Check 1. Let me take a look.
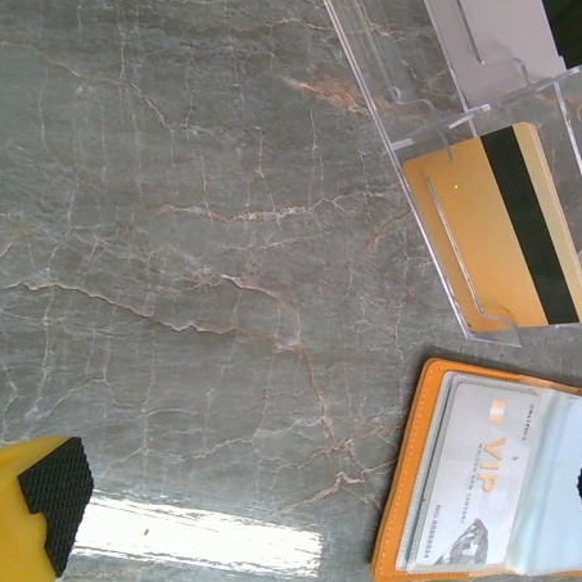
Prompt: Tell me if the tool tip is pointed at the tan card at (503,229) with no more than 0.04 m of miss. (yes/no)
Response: No

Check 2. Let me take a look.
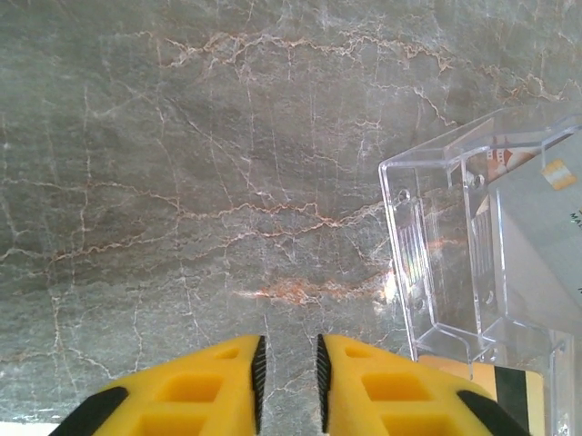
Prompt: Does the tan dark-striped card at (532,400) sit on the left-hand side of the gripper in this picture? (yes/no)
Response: No

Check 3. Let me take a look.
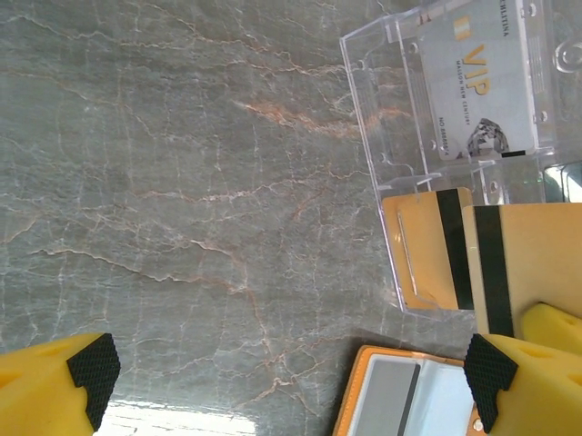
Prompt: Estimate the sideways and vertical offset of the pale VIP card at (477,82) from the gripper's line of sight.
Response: The alignment correction needed for the pale VIP card at (477,82) in the gripper frame is 0.109 m to the right and 0.054 m up.

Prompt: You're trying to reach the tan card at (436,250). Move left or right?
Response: The tan card at (436,250) lies to the gripper's right.

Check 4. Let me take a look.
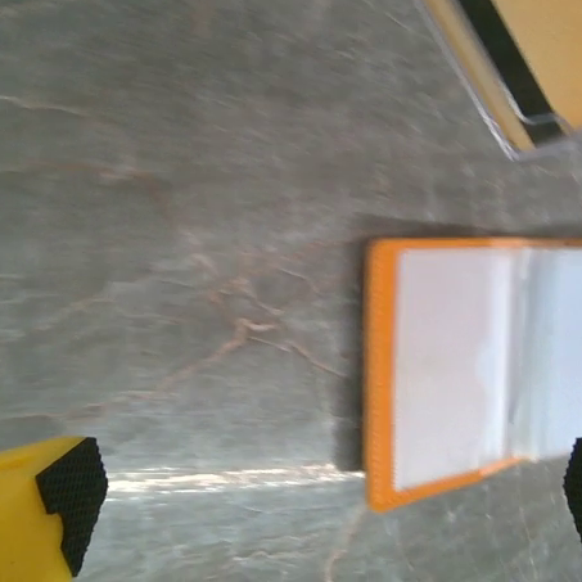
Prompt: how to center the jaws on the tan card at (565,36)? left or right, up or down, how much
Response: The alignment correction needed for the tan card at (565,36) in the gripper frame is 0.079 m to the right and 0.071 m up.

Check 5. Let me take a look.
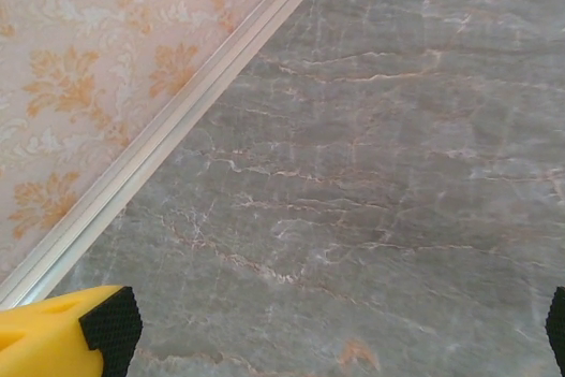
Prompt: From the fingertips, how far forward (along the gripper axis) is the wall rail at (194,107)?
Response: Counting only the direction the gripper points, the wall rail at (194,107) is ahead of the jaw tips by 0.215 m.

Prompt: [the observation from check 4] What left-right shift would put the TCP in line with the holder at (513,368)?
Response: Measured sideways from the fingers, the position of the holder at (513,368) is 0.077 m to the right.

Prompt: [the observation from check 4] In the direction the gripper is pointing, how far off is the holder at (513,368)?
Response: The holder at (513,368) lies ahead of the gripper tips, along the gripper axis, by 0.109 m.

